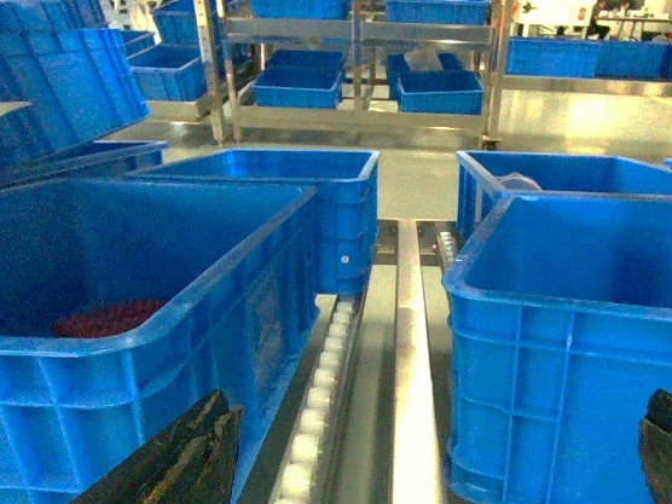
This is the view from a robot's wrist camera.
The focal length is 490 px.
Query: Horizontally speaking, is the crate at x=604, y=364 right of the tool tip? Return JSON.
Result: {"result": true}
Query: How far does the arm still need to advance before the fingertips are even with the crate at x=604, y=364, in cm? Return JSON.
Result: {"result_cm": 13.7}
